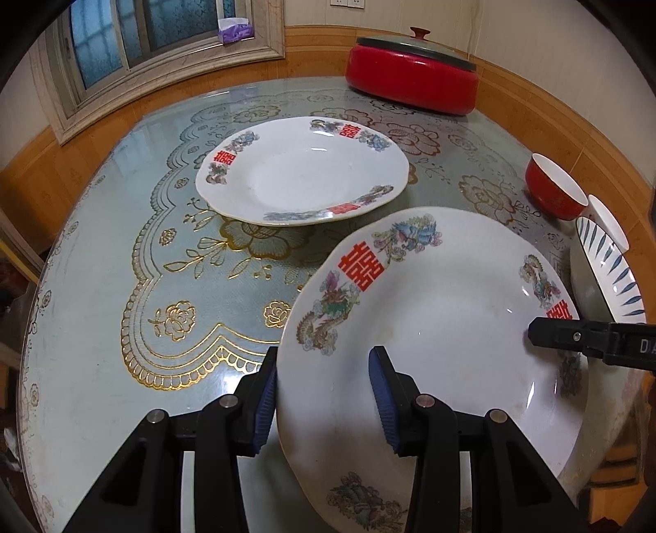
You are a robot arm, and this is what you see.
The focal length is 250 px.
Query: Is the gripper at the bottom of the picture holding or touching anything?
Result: Not clearly; its open jaws straddle a plate's rim
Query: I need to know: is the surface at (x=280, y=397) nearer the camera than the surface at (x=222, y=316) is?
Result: yep
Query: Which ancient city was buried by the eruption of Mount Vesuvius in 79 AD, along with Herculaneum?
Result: The city was Pompeii.
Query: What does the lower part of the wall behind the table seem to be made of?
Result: It seems to be made of wood or wood-look panelling.
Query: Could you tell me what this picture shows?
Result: Black gripper jaws reach over a table with a gold floral pattern, which holds two decorated white plates, some bowls and a red lidded pot, with a window behind.
